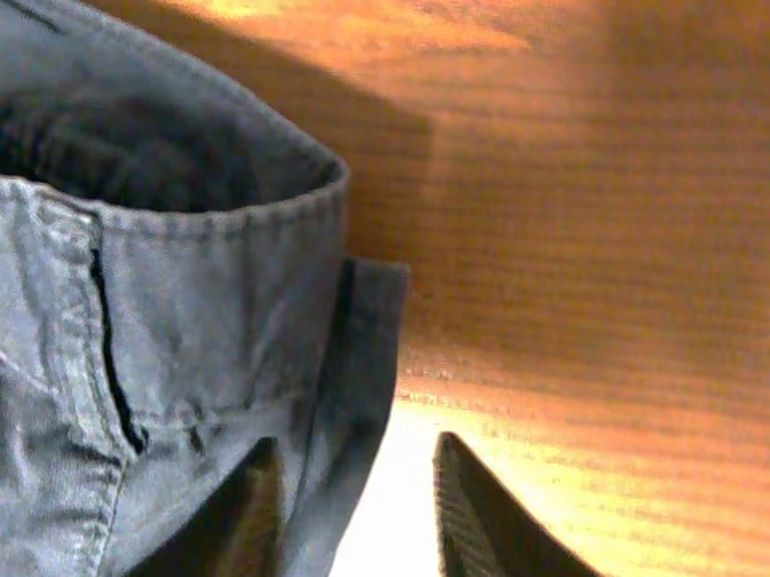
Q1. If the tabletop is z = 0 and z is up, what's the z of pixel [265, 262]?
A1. about 1.8cm

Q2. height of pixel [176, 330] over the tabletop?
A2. about 1.7cm

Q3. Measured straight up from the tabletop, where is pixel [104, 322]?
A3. about 1.5cm

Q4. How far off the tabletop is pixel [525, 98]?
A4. about 0.0cm

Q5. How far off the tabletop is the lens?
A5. about 12.3cm

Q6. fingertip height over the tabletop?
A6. about 3.3cm

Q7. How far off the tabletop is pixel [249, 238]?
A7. about 1.9cm

